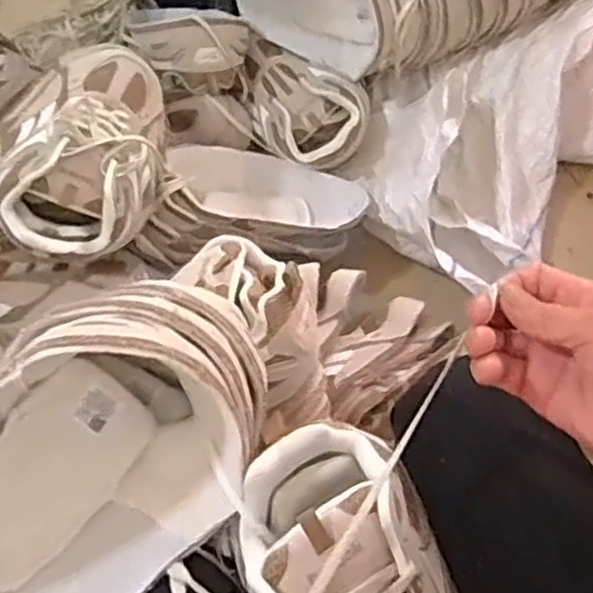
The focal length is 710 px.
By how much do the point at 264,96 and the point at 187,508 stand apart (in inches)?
27.21

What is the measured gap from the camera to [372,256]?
3.279 feet

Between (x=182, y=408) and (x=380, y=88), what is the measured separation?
2.322ft

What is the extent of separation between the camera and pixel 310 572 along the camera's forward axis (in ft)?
1.387

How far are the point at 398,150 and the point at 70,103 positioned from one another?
0.432m

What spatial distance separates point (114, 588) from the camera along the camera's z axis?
1.499 ft

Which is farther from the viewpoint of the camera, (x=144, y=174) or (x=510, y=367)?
(x=144, y=174)

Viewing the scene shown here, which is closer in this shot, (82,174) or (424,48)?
(82,174)

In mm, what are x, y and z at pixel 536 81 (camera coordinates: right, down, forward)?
(345, -308, 962)

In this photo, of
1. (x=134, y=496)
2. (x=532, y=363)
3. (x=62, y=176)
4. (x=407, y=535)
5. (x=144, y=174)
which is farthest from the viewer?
(x=144, y=174)

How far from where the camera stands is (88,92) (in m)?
0.802

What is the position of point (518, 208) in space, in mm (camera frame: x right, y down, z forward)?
(308, -122, 951)

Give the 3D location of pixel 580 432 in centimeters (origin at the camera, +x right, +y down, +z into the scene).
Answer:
(13.8, 6.5, 34.3)

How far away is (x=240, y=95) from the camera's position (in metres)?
1.080

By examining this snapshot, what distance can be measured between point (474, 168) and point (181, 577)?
71.4 cm

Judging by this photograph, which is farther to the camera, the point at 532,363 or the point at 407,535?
the point at 407,535

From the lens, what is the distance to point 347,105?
971mm

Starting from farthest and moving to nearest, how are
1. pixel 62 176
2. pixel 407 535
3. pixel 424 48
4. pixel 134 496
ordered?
pixel 424 48
pixel 62 176
pixel 134 496
pixel 407 535

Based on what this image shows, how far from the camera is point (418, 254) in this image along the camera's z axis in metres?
0.944

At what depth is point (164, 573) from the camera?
0.454 metres

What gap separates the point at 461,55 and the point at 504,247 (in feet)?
1.066

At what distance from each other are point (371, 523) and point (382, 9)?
2.370 feet

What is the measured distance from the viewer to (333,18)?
1.022 meters
